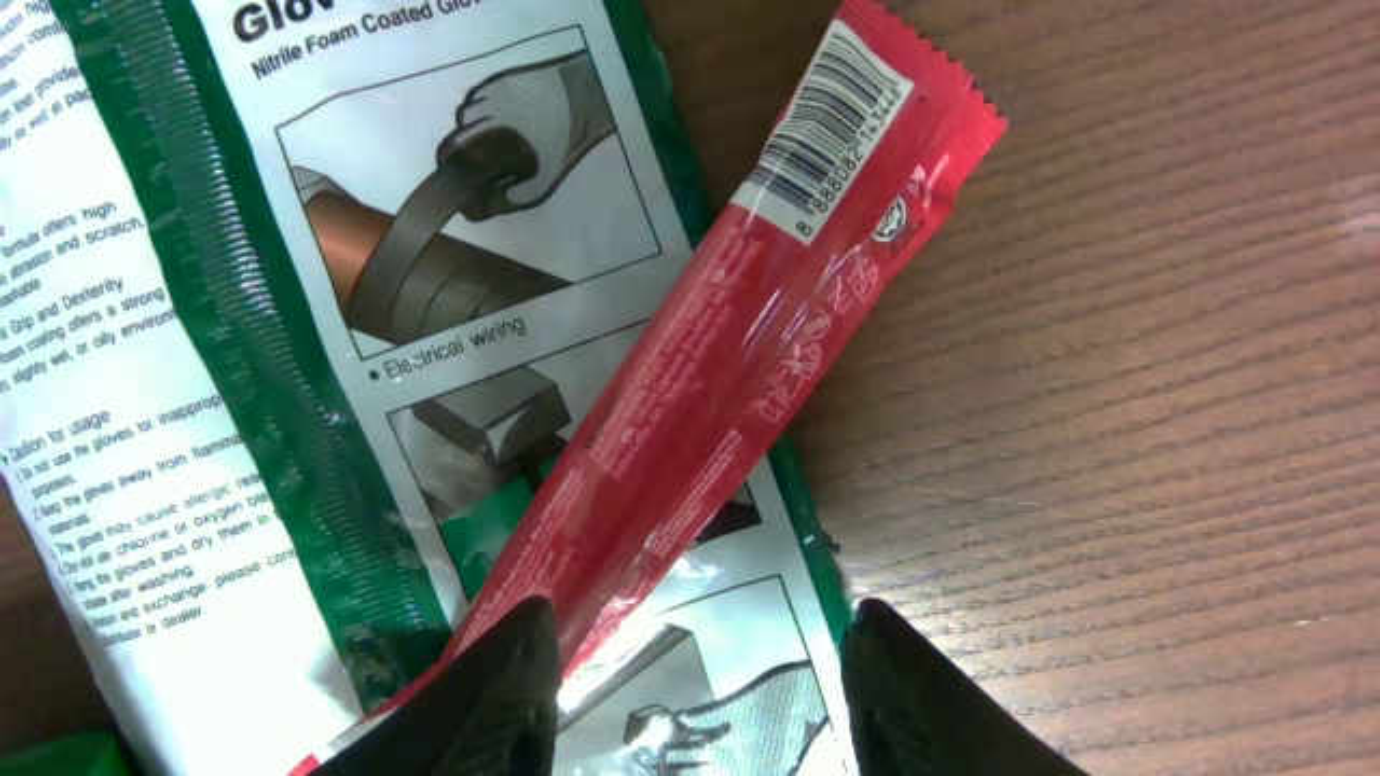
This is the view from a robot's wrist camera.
### Bucketing x into two bins where bin 0 is the right half, which does the green packet seen at x=356, y=214 fall in, column 1 or column 0?
a. column 0
b. column 1
b

### A bar sliding in from the left side of the image would reach which one last, the white barcode label seen at x=846, y=106 or the green packet seen at x=356, y=214?
a. the green packet
b. the white barcode label
b

